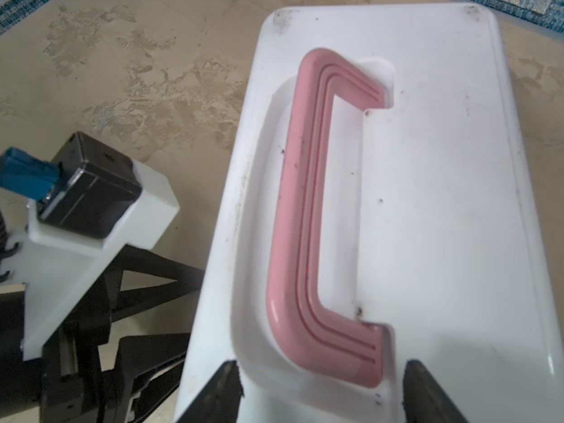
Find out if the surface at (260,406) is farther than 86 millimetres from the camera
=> yes
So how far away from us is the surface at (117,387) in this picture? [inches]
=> Estimated at 7 inches.
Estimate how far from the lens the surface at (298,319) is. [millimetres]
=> The depth is 102 millimetres.
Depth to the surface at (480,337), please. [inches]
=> It's about 4 inches away.
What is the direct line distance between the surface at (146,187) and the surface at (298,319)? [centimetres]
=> The distance is about 9 centimetres.
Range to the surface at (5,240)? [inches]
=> I'd estimate 6 inches.
